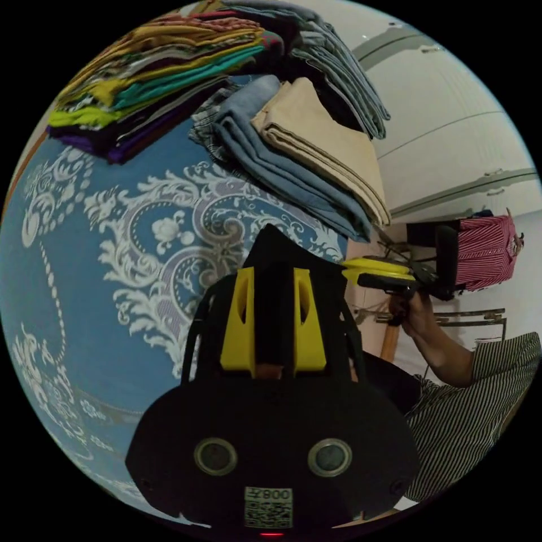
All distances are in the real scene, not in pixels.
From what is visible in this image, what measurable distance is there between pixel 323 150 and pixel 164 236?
305 millimetres

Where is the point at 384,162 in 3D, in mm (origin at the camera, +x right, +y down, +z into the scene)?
(932, -970, 931)

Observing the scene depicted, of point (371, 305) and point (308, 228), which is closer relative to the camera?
point (308, 228)

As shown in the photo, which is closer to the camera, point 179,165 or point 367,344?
point 179,165

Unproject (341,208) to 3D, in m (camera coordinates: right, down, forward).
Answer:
(0.150, -0.154, 0.318)

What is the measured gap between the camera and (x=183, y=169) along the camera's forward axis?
235 mm

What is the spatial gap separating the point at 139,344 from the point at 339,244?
19.45 inches

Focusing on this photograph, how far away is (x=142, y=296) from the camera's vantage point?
0.646ft

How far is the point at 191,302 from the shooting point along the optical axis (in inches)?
9.23

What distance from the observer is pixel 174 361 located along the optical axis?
21.0cm

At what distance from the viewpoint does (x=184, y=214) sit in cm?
23.7

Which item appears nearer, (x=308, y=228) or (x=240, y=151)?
(x=240, y=151)

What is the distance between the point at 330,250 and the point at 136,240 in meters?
0.41

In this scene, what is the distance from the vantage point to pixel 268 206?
12.47 inches

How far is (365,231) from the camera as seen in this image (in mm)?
355

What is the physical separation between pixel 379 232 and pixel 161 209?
2394 millimetres

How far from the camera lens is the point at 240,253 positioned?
0.28m

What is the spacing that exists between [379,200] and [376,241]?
199.9 centimetres

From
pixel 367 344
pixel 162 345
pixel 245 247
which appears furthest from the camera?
pixel 367 344

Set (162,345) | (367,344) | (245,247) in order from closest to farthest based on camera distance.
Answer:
1. (162,345)
2. (245,247)
3. (367,344)

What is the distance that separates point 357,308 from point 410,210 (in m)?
1.28

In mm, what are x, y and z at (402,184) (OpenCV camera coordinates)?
(1223, -873, 1048)

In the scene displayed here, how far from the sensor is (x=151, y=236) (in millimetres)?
208
